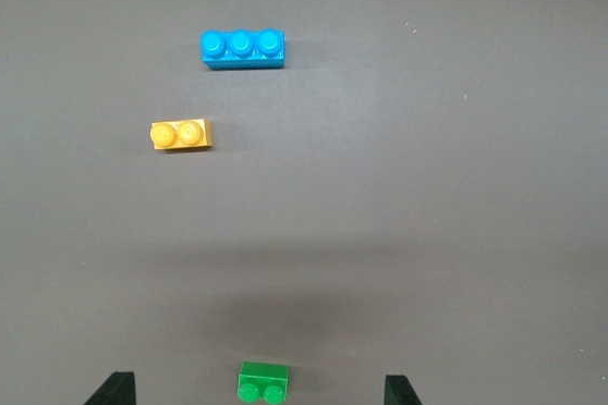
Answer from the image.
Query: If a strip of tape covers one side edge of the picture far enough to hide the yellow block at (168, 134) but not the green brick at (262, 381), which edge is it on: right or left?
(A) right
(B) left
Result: (B)
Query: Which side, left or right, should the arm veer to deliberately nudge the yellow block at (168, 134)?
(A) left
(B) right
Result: (A)
